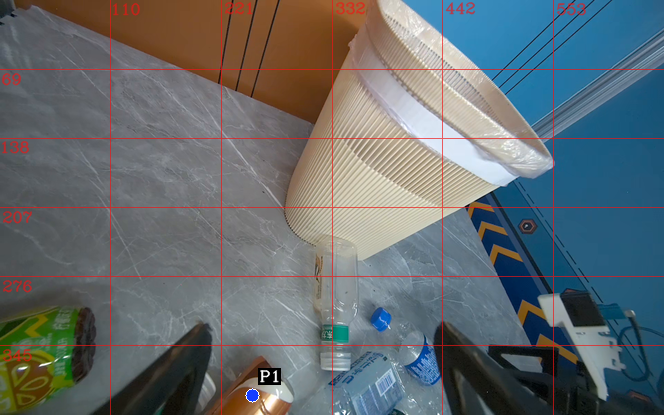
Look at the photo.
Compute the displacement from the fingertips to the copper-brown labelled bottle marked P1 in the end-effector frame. left 66mm, down 161mm and forward 60mm
